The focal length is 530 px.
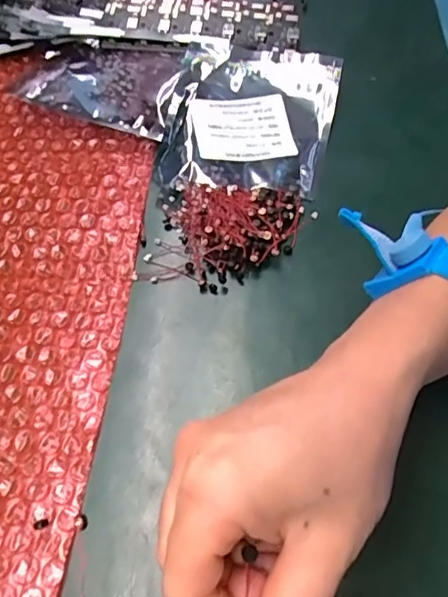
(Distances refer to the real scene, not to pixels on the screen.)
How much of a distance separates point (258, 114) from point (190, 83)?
0.158 ft

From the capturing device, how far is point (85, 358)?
264 millimetres

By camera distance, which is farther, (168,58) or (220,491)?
(168,58)

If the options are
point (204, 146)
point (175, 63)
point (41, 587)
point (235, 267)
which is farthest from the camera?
point (175, 63)

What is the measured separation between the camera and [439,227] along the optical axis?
233mm

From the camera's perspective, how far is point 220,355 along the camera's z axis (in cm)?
26.4

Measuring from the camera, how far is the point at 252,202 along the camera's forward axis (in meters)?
0.291

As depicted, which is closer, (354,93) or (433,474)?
(433,474)

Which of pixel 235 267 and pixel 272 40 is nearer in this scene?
pixel 235 267

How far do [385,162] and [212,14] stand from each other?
0.169 meters

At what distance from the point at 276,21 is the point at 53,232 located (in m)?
0.216

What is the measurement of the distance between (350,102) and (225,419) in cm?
24.2

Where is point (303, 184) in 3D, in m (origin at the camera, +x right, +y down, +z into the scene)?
(0.046, -0.067, 0.307)

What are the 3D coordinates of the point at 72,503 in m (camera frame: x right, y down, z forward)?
(-0.065, 0.088, 0.232)

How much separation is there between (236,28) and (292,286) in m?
0.201

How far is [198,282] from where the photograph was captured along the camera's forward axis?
28.3 centimetres

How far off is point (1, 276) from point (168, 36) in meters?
0.201

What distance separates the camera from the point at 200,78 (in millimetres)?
339

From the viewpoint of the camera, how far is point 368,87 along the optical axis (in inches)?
13.30

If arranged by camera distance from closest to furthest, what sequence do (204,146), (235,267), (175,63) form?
(235,267) → (204,146) → (175,63)

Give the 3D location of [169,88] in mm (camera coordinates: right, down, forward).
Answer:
(-34, -132, 331)

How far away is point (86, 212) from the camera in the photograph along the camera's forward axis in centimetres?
30.6

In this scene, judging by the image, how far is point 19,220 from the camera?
0.306m
